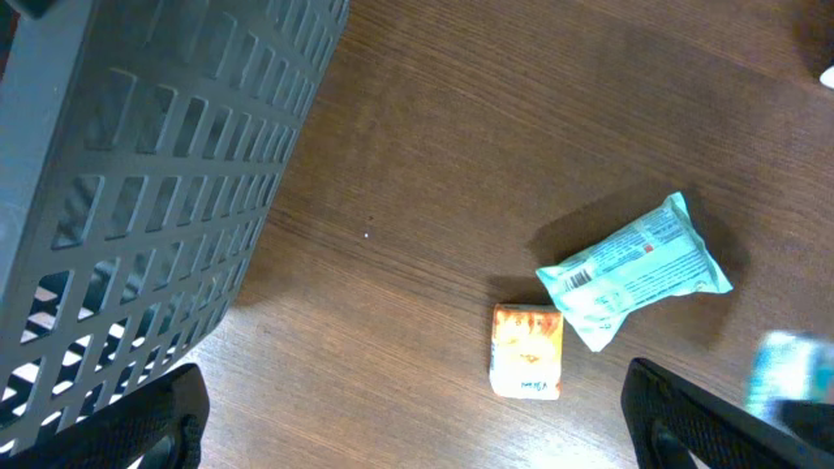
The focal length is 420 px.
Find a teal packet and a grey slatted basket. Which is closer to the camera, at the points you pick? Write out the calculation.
Teal packet: at (653, 262), depth ≈ 31.5 cm
Grey slatted basket: at (158, 89), depth ≈ 15.1 cm
Compare the depths: 15.1 < 31.5
Closer to the camera: grey slatted basket
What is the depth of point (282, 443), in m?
0.400
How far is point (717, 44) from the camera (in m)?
0.334
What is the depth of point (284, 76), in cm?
26.1
